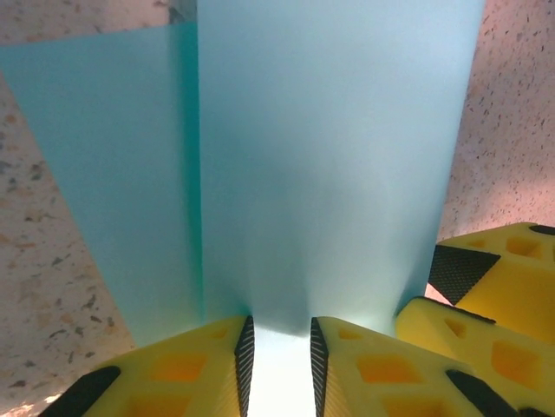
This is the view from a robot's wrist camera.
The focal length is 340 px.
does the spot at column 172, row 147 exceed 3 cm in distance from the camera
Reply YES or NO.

YES

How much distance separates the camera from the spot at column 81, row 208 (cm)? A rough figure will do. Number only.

7

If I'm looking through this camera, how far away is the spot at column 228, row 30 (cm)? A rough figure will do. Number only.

7

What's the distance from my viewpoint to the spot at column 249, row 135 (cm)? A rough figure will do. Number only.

8

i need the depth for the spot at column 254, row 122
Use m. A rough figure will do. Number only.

0.08

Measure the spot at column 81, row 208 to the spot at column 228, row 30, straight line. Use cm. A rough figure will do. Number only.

5

